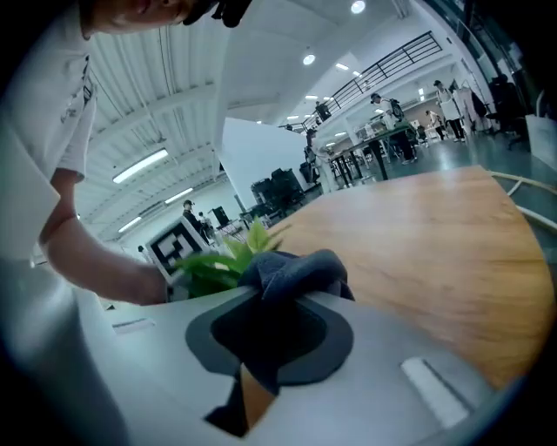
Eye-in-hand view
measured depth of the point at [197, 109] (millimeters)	1734
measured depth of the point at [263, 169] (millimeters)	3776
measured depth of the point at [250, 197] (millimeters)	3483
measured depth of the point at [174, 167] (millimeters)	2827
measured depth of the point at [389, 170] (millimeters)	2328
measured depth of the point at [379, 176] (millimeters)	2340
